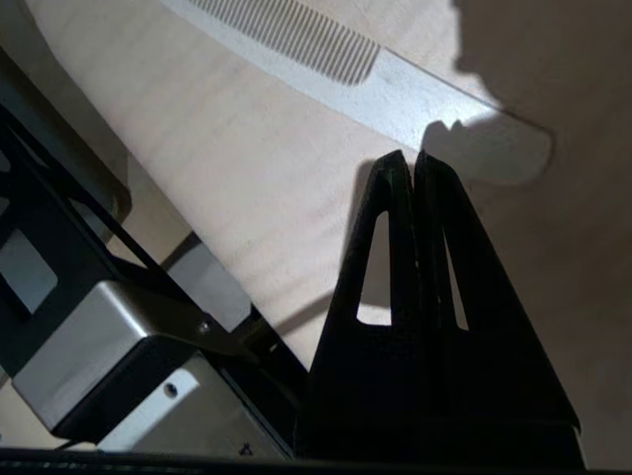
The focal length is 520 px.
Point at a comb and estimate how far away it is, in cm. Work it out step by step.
Location: (333, 64)
Edge pixels: (321, 103), (358, 33)
Size in the image = sqrt((358 - 321)^2 + (103 - 33)^2) = 79 px
Physical size: about 2.7 cm
Depth = focal length * physical size / size in the image = 520 * 2.7 / 79 = 17.8 cm
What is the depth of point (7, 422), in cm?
123.3
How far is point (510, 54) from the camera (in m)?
0.158
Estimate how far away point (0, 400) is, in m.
1.257
